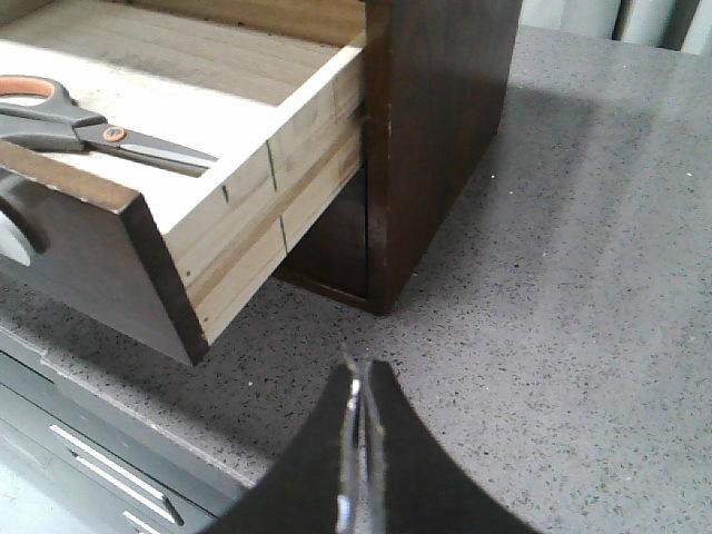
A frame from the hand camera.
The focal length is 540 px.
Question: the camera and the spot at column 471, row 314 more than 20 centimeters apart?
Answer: yes

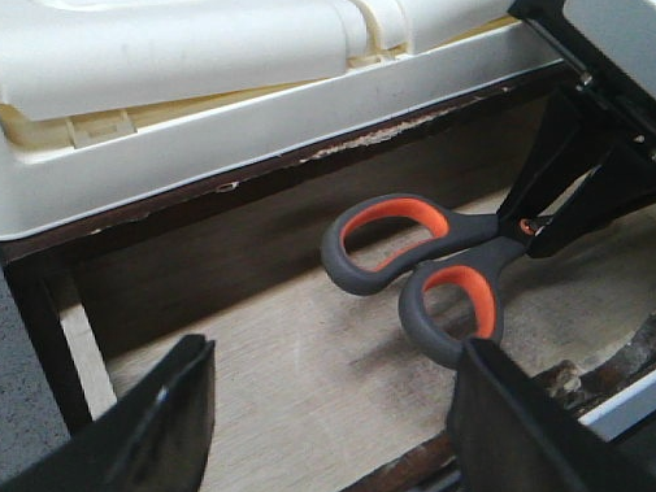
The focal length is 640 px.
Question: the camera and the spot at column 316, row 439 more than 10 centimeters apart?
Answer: yes

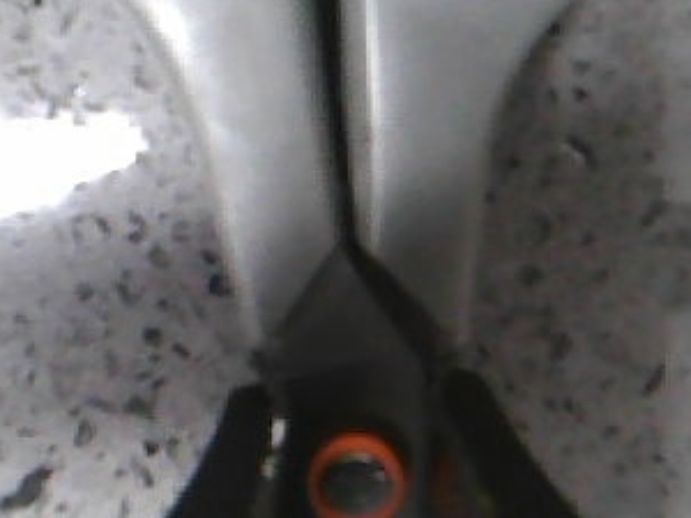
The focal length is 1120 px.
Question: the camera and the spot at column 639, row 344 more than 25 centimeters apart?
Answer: no

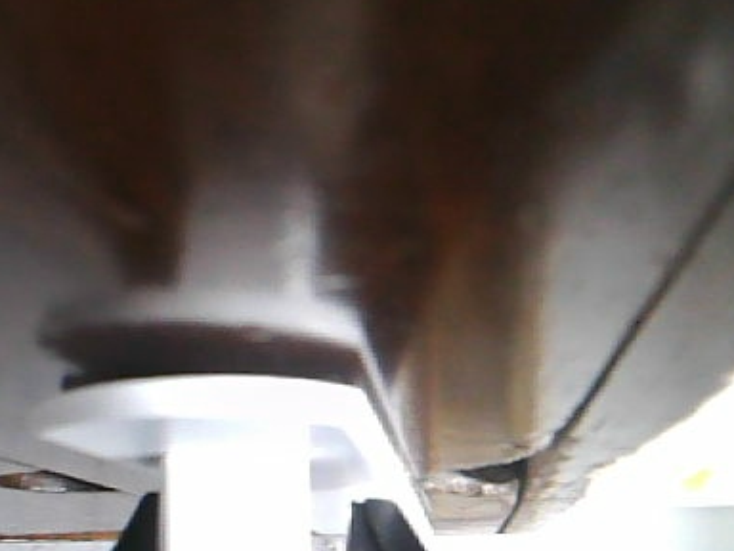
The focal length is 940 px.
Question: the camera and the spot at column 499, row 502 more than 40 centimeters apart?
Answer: no

